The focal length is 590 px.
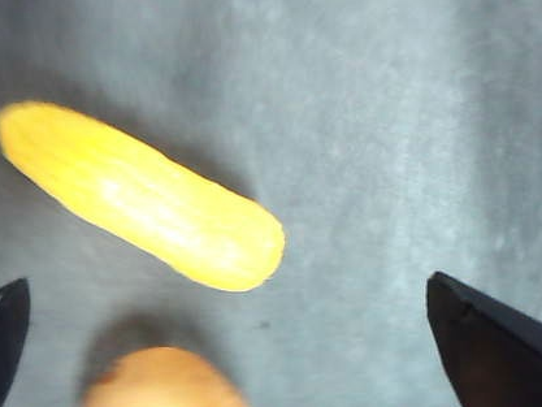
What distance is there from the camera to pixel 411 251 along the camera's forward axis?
377 millimetres

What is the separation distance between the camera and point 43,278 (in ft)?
0.833

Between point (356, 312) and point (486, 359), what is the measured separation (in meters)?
0.240

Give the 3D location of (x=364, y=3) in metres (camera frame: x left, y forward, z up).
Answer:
(-0.059, 0.372, 0.126)

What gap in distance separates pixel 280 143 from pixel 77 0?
0.129m

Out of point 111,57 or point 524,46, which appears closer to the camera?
point 111,57

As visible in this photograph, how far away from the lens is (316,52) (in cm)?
34.7

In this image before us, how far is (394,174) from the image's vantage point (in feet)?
1.228

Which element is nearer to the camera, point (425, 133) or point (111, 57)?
point (111, 57)

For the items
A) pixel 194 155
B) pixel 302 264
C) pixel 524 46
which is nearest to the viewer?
pixel 194 155

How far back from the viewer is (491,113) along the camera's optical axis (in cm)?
43.0

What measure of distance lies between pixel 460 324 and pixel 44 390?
0.640 feet

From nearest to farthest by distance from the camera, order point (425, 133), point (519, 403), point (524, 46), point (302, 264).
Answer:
1. point (519, 403)
2. point (302, 264)
3. point (425, 133)
4. point (524, 46)

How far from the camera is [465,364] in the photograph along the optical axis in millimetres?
120

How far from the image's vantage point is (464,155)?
1.349 ft

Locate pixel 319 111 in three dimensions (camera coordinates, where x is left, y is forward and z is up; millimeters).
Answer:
(-28, 345, 54)

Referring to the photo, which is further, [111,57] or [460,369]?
[111,57]

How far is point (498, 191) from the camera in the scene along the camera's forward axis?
1.401ft

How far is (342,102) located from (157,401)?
205mm

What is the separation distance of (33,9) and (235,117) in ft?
0.369

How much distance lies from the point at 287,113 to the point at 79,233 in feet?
0.441

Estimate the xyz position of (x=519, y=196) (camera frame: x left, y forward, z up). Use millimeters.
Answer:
(-177, 439, 5)

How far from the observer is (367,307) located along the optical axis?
354mm
